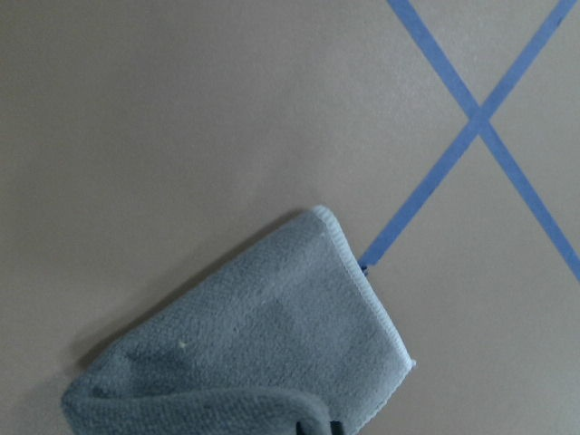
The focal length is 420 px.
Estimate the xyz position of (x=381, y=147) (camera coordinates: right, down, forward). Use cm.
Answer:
(4.6, -3.6, 21.2)

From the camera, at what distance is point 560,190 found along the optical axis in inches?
10.58

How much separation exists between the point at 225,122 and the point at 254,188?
1.23 inches

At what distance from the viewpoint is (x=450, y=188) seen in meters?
0.23

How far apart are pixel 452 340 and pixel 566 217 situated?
11.5 centimetres

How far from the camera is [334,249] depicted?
20.7 cm

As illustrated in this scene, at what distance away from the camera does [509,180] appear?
0.819 feet

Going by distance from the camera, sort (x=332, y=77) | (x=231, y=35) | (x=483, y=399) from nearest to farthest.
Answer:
(x=231, y=35) → (x=332, y=77) → (x=483, y=399)

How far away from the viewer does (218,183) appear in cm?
18.3

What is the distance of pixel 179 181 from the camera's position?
0.18 metres

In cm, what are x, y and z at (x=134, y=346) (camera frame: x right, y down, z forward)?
(-6.5, 5.3, 17.6)

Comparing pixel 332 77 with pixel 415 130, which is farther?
pixel 415 130

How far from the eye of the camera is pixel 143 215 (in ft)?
0.57

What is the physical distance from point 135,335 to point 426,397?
0.17 meters

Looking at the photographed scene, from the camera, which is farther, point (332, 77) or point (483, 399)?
point (483, 399)

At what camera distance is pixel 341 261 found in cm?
20.9

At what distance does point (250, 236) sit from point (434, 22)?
0.14 metres

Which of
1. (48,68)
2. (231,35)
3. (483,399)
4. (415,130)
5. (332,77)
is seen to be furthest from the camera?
(483,399)

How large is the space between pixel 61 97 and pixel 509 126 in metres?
0.23

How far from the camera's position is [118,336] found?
17.5 cm

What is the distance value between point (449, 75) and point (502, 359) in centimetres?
18.0

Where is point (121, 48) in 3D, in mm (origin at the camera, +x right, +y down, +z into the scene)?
(-65, -66, 162)
